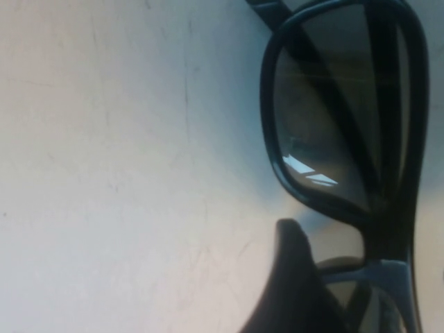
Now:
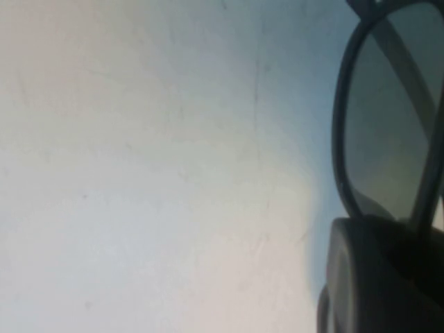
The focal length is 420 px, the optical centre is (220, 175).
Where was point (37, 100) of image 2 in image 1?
out of view
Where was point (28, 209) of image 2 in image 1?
out of view
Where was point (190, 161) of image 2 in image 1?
[126, 168]
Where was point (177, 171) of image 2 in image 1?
[113, 179]
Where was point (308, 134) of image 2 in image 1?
[245, 135]
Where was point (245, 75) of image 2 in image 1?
[176, 77]
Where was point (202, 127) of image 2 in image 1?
[135, 132]
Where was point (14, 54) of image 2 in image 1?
out of view
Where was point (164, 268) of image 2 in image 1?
[106, 281]
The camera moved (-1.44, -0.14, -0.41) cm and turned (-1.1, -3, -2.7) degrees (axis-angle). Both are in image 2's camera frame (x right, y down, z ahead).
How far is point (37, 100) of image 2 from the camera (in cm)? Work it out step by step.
Same point in image 1: out of view, so can't triangulate
Depth ≈ 15.2 cm
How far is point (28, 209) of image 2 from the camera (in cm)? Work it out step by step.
Same point in image 1: out of view, so can't triangulate
Depth ≈ 16.6 cm
